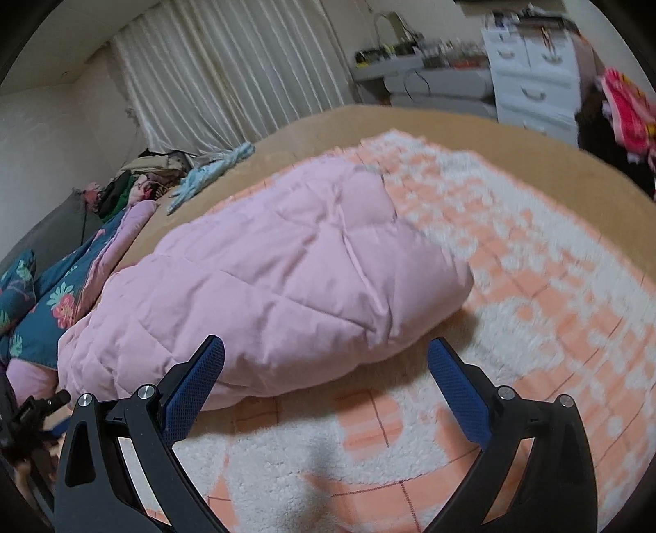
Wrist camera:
The straight-line distance between the surface at (429, 80) and the surface at (230, 150) is 194 centimeters.
The distance from the camera to the surface at (249, 107) is 209 centimeters.
Checking the surface at (463, 450) against the surface at (379, 372), the one with less depth is the surface at (463, 450).
The surface at (429, 80) sits 120 centimeters from the camera.
The z-distance from the camera to the surface at (230, 150) is 222 centimeters.
